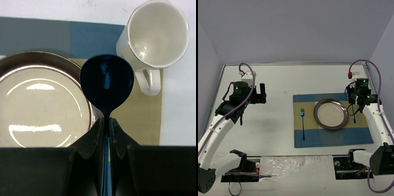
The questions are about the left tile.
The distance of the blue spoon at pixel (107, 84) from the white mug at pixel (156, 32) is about 0.154 meters.
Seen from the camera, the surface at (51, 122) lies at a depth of 0.291 meters.
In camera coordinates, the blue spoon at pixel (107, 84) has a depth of 0.125 meters.
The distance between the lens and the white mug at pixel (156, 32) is 0.228 meters.
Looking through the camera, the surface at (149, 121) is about 0.313 meters away.
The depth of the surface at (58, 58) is 0.265 meters.
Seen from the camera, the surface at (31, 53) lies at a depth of 0.261 meters.
